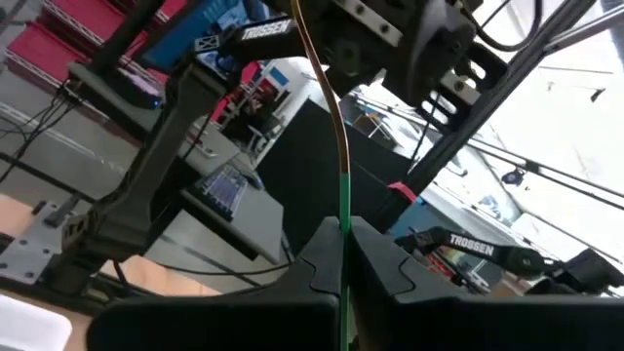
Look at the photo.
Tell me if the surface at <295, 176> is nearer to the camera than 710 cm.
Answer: yes
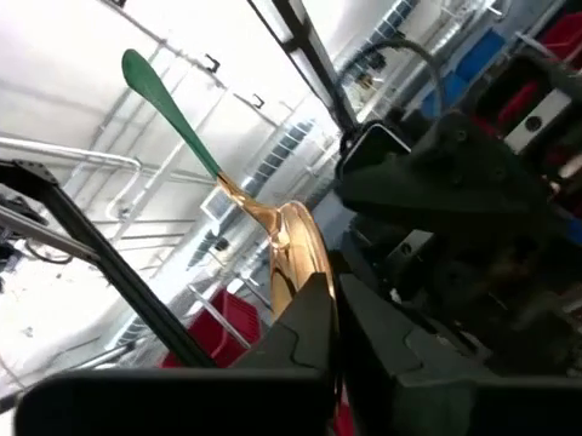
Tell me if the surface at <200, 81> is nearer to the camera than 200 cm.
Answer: no
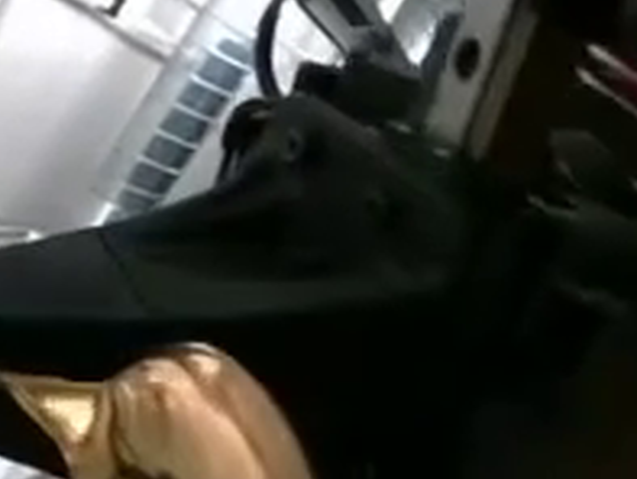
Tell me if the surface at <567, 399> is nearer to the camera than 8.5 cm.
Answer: no
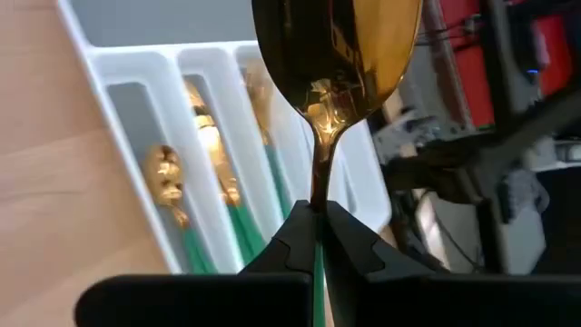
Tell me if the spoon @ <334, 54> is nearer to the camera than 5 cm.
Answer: no
